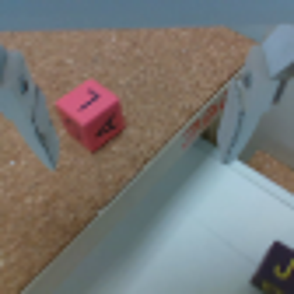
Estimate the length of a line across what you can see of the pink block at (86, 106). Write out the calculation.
Actual size: about 4.4 cm
Endpoints: (75, 89), (108, 138)
Apparent size = sqrt((108 - 75)^2 + (138 - 89)^2) = 59 px
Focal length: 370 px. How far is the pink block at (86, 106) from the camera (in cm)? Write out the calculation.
Distance from the camera = focal length * actual size / apparent size = 370 * 4.4 / 59 = 27.6 cm
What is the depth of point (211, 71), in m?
0.332
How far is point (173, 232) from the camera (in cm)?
36.8
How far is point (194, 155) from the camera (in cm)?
41.9
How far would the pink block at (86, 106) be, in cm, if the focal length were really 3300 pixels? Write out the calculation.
Distance from the camera = focal length * actual size / apparent size = 3300 * 4.4 / 59 = 246.1 cm
